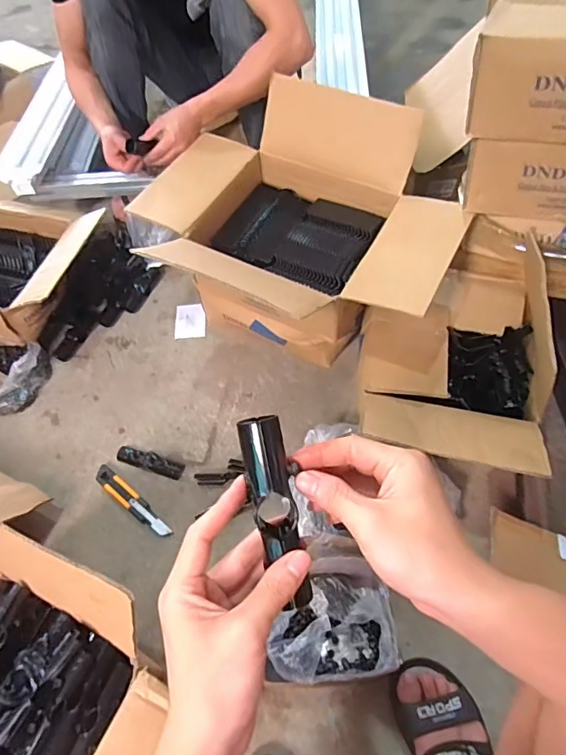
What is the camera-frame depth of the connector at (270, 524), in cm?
35.2
